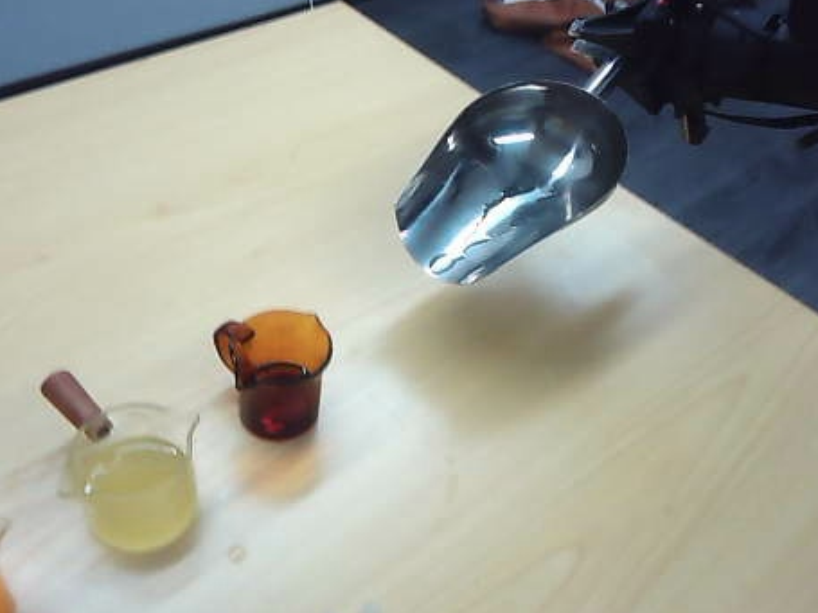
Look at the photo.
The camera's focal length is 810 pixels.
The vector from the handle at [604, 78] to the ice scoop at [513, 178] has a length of 12.4 centimetres.
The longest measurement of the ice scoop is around 16.7 centimetres.
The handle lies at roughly 59.0 centimetres from the camera.
